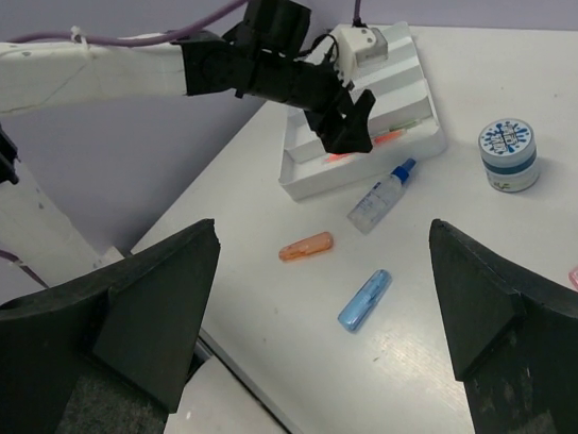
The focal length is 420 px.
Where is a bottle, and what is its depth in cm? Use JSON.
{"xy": [387, 192], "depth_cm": 58.8}
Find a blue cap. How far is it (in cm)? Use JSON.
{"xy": [401, 172], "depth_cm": 59.6}
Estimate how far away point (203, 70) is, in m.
0.427
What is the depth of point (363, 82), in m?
0.808
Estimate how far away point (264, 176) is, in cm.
76.8
